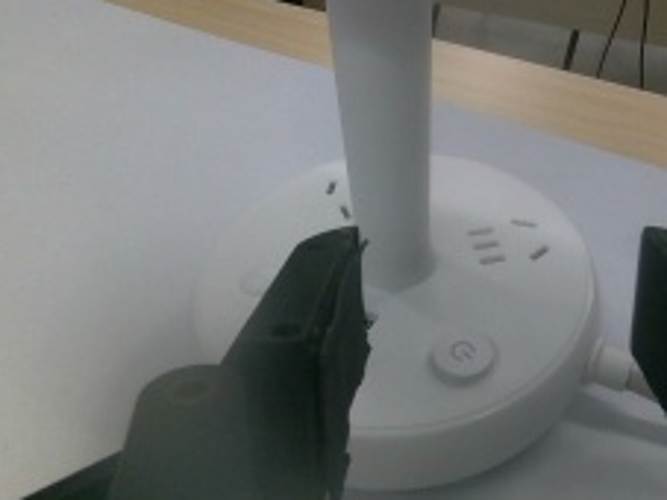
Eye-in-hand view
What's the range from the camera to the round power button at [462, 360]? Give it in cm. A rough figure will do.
15

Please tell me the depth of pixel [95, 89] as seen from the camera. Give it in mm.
346

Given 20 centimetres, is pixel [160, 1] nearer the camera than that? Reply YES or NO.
NO

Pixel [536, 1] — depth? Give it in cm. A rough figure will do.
134

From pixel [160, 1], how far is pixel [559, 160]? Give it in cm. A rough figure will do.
34

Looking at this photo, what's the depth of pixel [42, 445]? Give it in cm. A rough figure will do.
19

